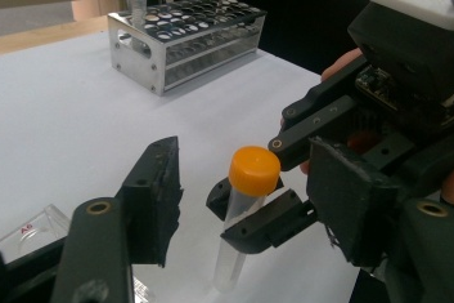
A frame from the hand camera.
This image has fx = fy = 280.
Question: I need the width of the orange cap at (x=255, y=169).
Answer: Best guess: 20mm.

